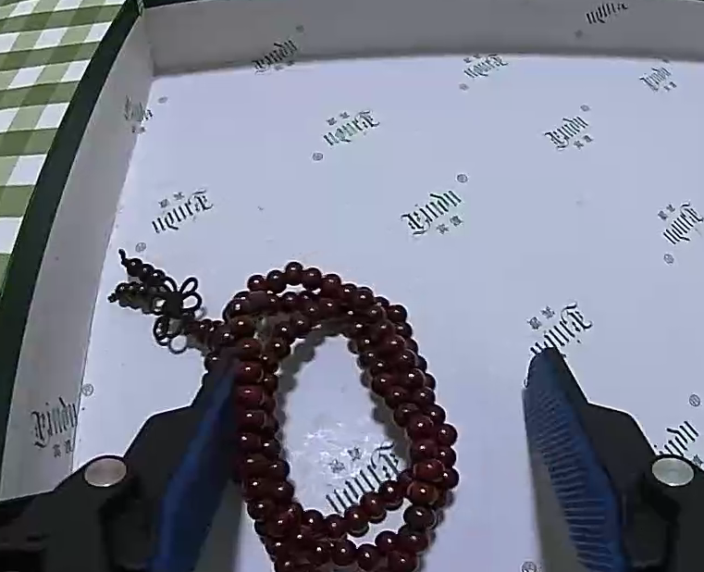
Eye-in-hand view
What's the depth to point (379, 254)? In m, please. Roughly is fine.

About 0.15 metres from the camera.

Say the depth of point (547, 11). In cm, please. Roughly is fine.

Roughly 18 centimetres.

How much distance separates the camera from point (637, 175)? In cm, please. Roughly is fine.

16 centimetres.

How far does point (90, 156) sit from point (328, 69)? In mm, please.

89 millimetres

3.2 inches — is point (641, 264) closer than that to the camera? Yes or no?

No

